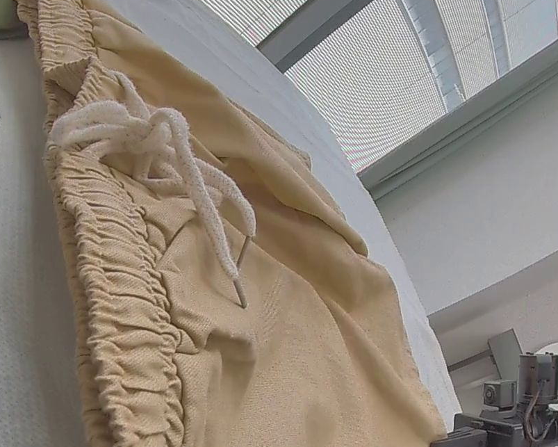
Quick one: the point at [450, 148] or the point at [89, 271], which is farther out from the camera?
That would be the point at [450, 148].
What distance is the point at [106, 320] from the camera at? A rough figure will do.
Roughly 8 centimeters.
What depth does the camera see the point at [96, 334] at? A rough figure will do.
Roughly 8 centimeters from the viewpoint.
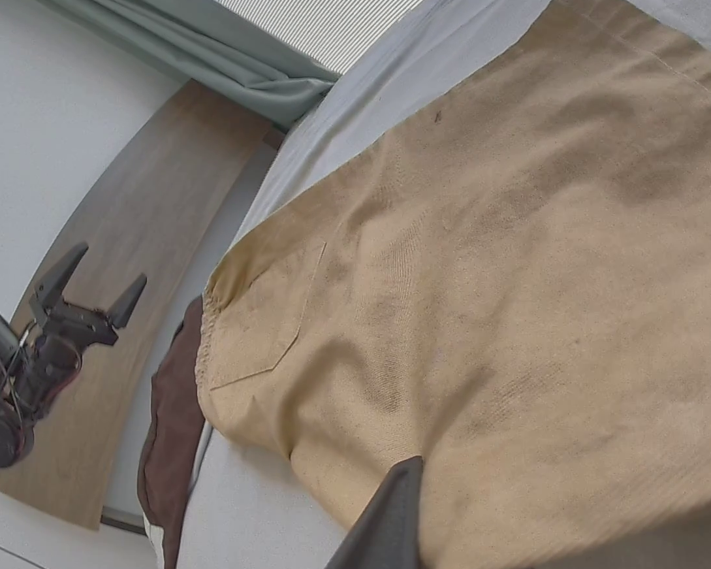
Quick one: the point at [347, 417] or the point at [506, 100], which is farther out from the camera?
That would be the point at [506, 100].
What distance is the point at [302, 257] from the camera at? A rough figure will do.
Roughly 31 centimeters.
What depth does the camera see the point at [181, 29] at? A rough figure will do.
Roughly 98 centimeters from the viewpoint.
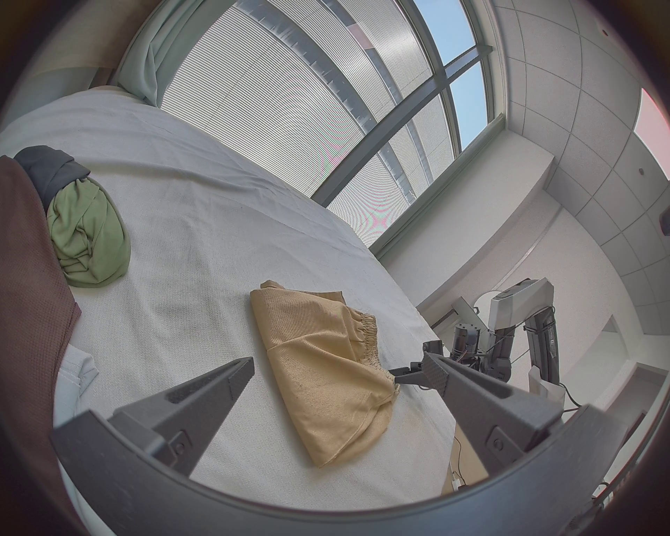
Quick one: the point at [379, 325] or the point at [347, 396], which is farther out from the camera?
That would be the point at [379, 325].
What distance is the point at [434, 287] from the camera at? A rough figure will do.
Roughly 184 centimeters.
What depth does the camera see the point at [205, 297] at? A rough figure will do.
Roughly 19 centimeters from the viewpoint.
